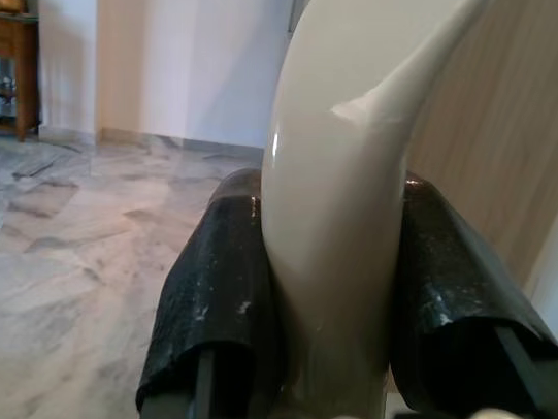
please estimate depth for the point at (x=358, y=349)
6.5 centimeters
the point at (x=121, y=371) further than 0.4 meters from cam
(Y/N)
Y
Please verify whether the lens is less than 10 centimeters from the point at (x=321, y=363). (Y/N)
Y
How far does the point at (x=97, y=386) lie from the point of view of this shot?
93.3 centimeters
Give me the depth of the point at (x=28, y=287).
119.1 centimeters
